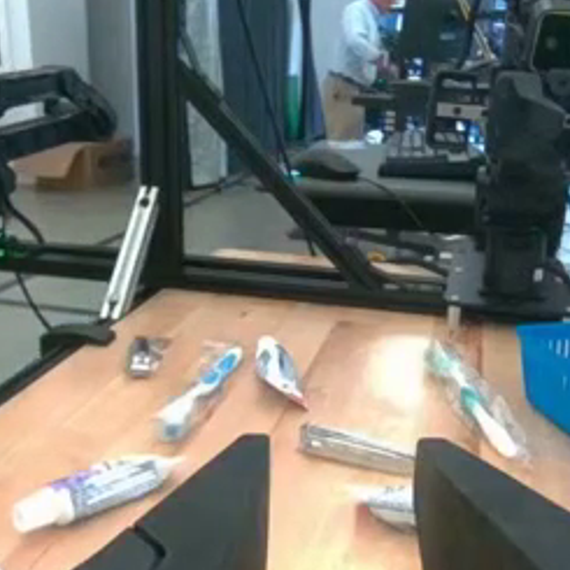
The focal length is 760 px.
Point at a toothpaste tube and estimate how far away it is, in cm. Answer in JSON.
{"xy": [119, 480], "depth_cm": 42.8}
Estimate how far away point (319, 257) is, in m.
0.871
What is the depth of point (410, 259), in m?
0.885
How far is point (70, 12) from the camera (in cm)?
449.8
